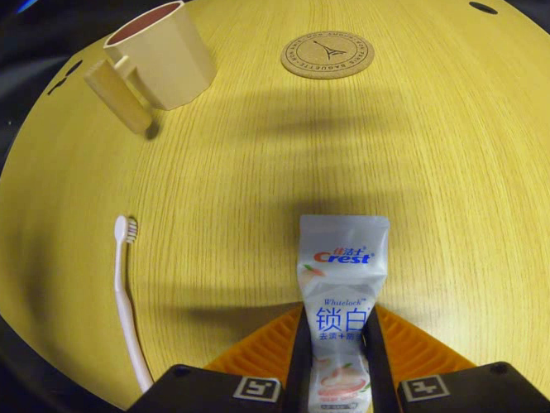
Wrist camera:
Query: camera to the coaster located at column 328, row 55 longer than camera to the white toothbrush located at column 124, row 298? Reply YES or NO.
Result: YES
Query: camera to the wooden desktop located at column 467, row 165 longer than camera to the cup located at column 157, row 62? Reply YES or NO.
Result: NO
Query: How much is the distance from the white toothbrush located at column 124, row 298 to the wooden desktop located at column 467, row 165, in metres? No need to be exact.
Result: Approximately 0.30 metres.
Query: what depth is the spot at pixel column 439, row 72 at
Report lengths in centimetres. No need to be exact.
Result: Approximately 19 centimetres.
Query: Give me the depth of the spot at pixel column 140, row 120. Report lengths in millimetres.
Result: Depth: 221 millimetres.
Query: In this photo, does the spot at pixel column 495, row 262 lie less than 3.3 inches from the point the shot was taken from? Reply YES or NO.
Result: NO
